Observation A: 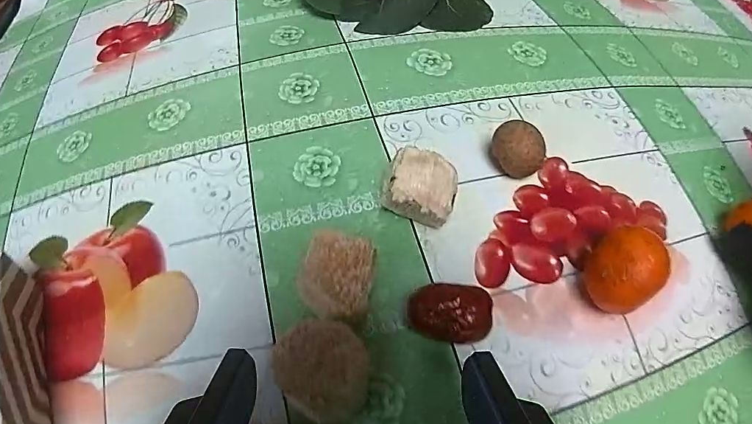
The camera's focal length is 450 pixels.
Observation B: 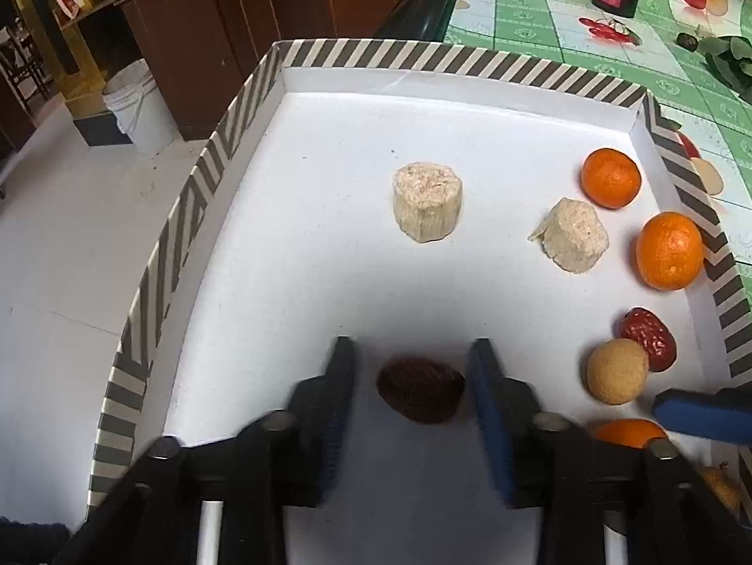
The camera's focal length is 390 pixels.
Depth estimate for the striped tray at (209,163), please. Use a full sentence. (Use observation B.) The distance between the lens and the striped tray at (209,163) is 5.5 in.
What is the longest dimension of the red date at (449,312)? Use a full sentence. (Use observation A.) From one end to the other, the red date at (449,312) is roughly 1.1 in.
